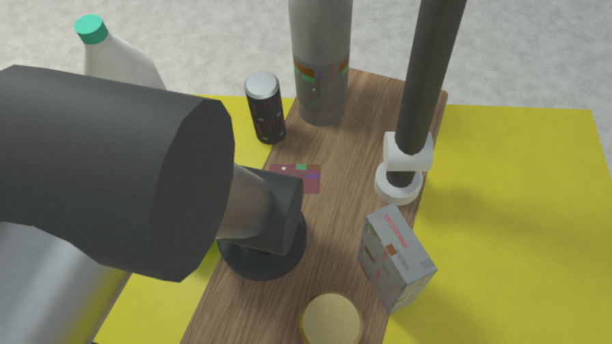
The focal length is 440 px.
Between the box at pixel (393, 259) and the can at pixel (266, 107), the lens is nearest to the box.
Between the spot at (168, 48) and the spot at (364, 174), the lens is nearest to the spot at (364, 174).
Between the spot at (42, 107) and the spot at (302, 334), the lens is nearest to the spot at (42, 107).
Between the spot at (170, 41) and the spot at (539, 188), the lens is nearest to the spot at (539, 188).
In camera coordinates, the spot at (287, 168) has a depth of 28.7 in.
